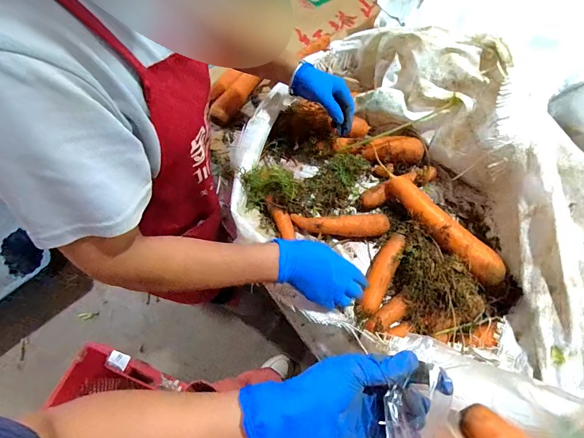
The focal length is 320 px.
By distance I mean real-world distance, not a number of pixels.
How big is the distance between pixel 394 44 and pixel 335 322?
482 millimetres

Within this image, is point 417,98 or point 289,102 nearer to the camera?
point 417,98

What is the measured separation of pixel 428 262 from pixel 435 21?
0.47 meters

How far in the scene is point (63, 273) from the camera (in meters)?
1.39

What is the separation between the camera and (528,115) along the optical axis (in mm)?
463

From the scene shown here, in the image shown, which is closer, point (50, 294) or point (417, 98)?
point (417, 98)

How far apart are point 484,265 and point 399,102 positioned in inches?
12.23

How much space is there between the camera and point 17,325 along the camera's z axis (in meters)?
1.40

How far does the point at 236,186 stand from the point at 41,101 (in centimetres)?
32.9

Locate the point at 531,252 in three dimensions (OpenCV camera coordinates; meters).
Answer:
(0.335, 0.047, 0.449)

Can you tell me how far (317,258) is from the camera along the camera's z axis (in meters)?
0.42

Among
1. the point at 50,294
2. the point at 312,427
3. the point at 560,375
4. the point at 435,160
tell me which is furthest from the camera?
the point at 50,294

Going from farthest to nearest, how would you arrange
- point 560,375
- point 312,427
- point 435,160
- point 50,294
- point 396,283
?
1. point 50,294
2. point 435,160
3. point 396,283
4. point 560,375
5. point 312,427

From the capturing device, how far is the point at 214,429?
0.25 metres

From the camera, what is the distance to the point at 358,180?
0.61 meters

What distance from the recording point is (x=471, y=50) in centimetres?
51.1

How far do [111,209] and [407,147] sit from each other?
49.0 cm

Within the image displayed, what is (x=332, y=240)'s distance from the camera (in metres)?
0.56

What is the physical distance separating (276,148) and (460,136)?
1.071 feet

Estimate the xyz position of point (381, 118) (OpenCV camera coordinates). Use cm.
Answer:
(16.8, -18.9, 60.4)

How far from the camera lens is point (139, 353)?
3.927 ft

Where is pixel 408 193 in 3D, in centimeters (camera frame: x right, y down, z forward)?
(19.7, -4.4, 54.2)
